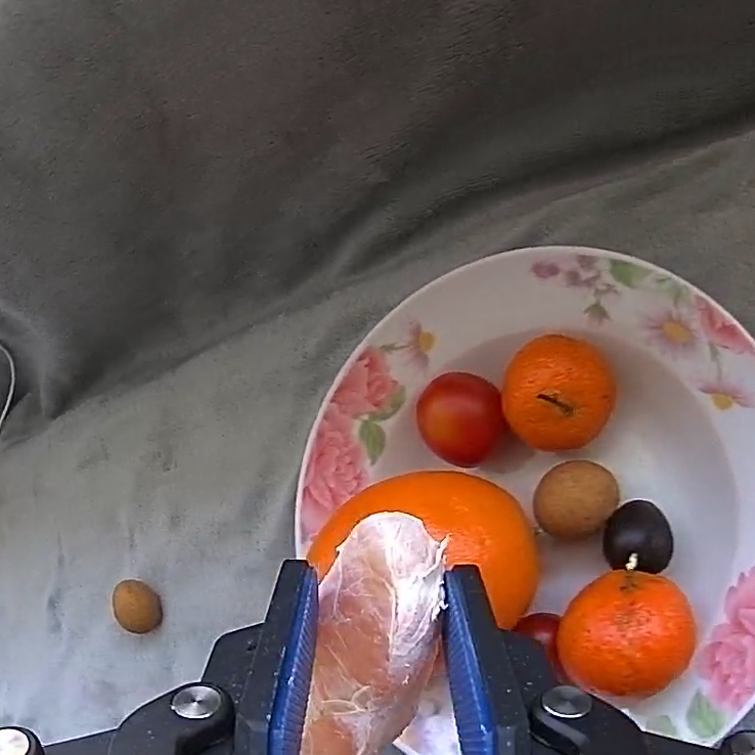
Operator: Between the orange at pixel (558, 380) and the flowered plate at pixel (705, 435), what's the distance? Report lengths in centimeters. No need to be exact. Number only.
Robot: 5
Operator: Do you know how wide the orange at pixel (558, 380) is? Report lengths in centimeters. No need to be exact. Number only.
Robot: 4
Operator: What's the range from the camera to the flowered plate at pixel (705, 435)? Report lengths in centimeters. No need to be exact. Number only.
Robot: 17
